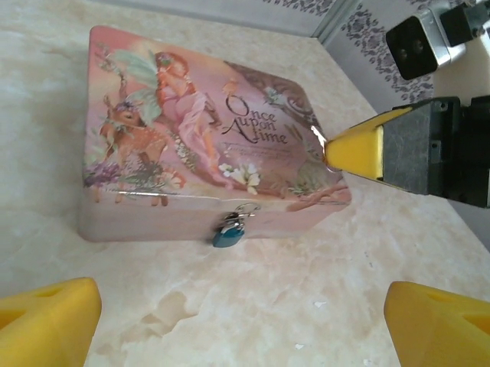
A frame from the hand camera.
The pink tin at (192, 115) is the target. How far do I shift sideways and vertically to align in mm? 43 mm to the left / 13 mm up
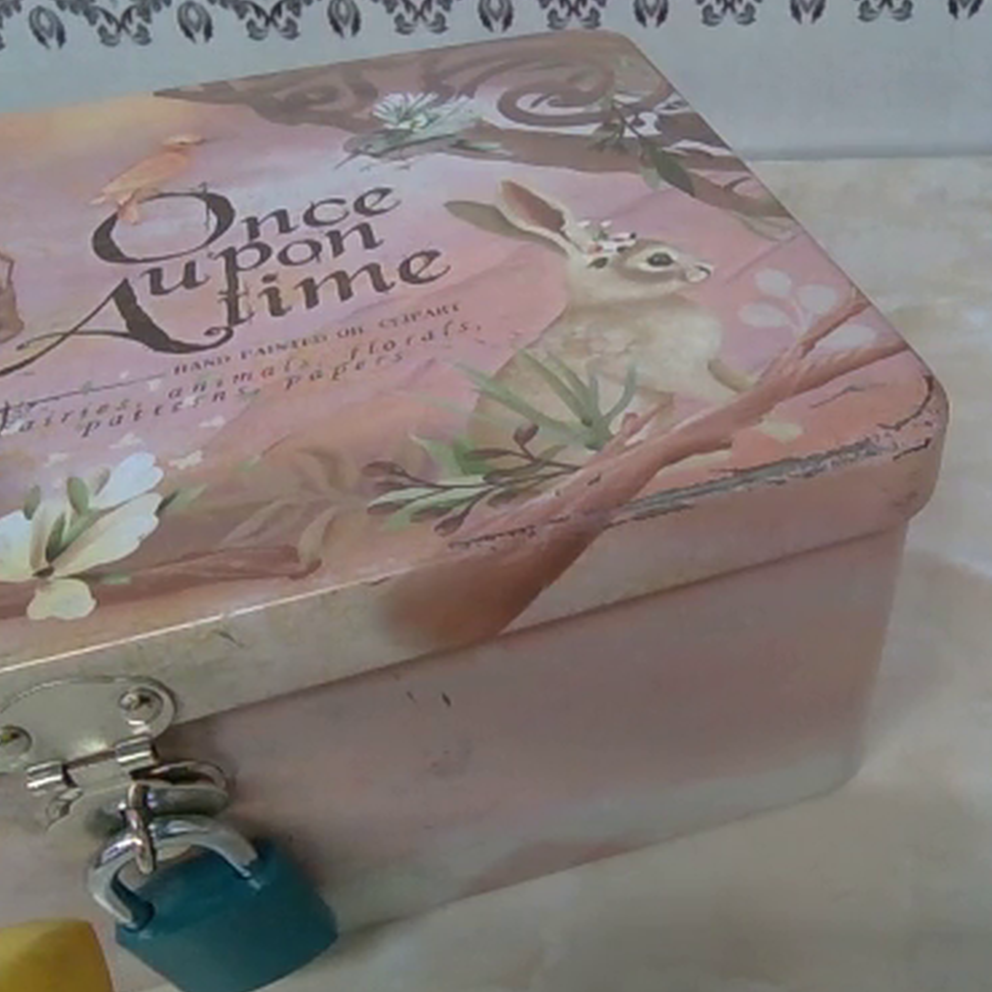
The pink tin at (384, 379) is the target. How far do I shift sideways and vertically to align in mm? 36 mm to the left / 30 mm up
